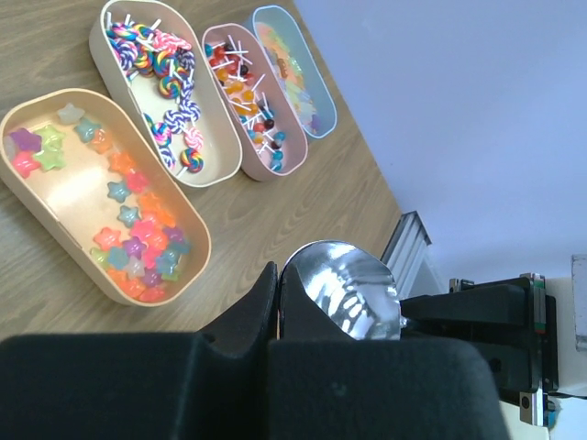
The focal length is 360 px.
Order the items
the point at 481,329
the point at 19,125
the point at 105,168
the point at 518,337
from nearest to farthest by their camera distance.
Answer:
the point at 518,337 → the point at 481,329 → the point at 19,125 → the point at 105,168

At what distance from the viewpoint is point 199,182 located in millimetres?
394

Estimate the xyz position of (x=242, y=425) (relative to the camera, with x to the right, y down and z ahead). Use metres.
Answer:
(-0.009, 0.035, 0.061)

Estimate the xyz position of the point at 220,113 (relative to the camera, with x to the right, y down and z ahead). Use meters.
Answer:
(-0.084, -0.124, 0.400)

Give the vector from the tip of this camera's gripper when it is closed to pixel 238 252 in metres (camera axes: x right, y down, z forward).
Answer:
(-0.062, 0.015, 0.281)

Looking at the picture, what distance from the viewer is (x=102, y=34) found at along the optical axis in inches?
12.16

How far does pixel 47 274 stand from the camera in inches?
11.26

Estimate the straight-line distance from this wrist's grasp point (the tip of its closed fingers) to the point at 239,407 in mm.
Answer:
93

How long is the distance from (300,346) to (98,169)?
0.347m

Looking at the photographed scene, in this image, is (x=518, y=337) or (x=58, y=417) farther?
(x=518, y=337)

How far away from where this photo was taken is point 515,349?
0.615 ft

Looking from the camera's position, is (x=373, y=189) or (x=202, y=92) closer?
(x=202, y=92)

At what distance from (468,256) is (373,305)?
65.3cm

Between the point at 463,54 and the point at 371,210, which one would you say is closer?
the point at 463,54

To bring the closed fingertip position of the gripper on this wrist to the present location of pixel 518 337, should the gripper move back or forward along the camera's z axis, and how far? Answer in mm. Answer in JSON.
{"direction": "forward", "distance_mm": 45}

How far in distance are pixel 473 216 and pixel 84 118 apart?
689 millimetres

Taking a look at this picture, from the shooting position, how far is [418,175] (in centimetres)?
72.7

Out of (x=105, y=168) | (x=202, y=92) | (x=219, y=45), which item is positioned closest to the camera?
(x=105, y=168)

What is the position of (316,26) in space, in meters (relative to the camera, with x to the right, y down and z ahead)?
(0.038, -0.357, 0.642)

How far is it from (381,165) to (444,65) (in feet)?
0.733

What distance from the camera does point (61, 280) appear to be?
0.961 ft

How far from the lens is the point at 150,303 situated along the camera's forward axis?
302 mm

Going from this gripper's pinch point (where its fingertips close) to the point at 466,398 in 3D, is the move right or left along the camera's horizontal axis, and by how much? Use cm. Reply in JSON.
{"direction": "right", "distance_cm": 2.1}

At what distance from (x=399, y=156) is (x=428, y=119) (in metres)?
0.093

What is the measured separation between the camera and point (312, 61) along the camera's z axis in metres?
0.545

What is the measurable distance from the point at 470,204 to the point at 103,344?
2.543 ft

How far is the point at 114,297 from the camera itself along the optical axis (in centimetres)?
30.1
